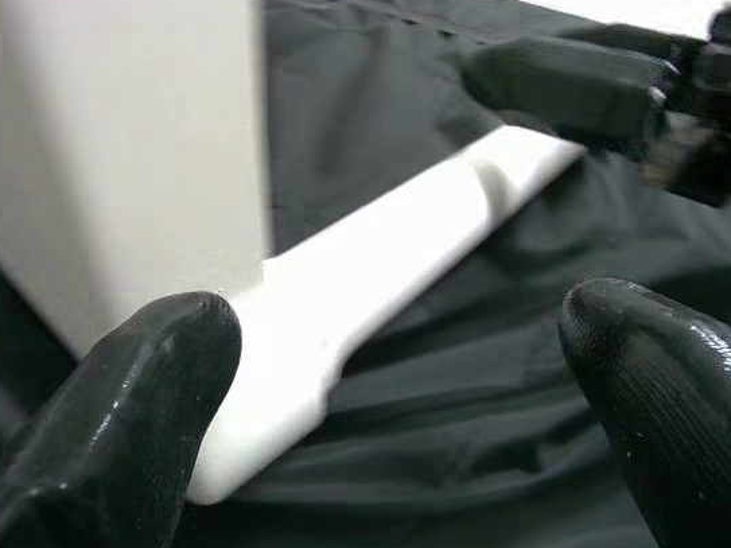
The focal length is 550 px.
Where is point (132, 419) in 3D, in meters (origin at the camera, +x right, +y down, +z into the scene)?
(-0.027, 0.017, 0.063)

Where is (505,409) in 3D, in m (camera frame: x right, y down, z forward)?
(0.046, 0.044, 0.182)

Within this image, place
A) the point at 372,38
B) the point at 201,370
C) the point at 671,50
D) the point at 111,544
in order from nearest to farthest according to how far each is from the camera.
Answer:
the point at 111,544 → the point at 201,370 → the point at 671,50 → the point at 372,38

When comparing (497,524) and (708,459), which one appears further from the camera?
(497,524)

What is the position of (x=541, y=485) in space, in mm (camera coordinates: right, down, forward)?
(54, 65, 171)

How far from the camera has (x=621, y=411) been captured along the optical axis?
8.0 centimetres

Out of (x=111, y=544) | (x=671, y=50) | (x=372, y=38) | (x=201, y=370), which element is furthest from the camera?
(x=372, y=38)

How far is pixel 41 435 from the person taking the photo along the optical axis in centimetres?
5.8

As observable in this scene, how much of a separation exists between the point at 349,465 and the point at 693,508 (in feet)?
0.366

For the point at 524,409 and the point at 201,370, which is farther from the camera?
the point at 524,409

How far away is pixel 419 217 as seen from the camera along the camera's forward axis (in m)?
0.190

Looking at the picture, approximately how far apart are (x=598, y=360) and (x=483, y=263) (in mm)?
145

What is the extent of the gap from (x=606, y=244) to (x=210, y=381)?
0.684 feet

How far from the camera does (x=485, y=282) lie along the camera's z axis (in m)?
0.222

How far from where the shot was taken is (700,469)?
65 millimetres

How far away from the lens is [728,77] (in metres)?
0.144

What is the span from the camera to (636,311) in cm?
8.0

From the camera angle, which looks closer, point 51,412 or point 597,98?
point 51,412

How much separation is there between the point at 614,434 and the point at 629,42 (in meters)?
0.121

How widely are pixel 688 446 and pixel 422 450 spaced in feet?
0.366

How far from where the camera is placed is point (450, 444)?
173 millimetres

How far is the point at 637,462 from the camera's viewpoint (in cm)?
7.7
